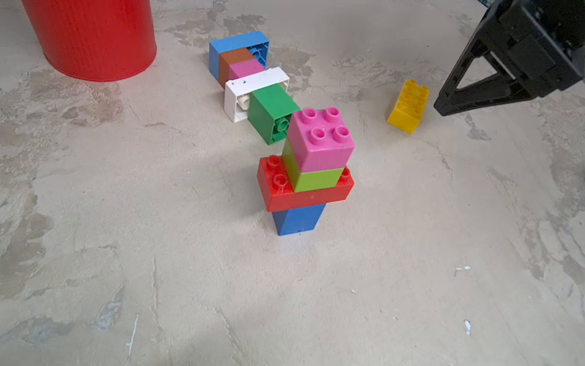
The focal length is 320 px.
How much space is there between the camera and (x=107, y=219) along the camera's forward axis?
9.33 inches

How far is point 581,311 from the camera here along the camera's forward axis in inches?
10.77

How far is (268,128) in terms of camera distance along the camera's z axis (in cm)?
30.1

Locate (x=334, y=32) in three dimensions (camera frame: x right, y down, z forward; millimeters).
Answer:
(58, -190, 454)

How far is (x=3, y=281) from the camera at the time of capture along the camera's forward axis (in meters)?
0.20

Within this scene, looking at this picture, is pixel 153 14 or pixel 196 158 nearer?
pixel 196 158

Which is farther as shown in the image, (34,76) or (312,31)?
(312,31)

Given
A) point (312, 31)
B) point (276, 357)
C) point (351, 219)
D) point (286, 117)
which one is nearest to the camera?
point (276, 357)

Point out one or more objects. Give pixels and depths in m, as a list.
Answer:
- red cup (80, 1): 0.270 m

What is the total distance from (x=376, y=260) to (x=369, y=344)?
6.5 cm

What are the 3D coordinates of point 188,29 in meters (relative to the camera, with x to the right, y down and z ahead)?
(-0.122, -0.166, 0.392)

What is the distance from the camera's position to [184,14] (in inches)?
16.13

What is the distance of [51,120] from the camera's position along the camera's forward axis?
11.04 inches

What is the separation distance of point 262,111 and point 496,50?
0.20 meters

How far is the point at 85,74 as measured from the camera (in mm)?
311

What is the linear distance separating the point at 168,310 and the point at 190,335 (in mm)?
22

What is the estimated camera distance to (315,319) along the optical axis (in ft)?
0.73

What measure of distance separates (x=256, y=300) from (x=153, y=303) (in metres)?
0.07
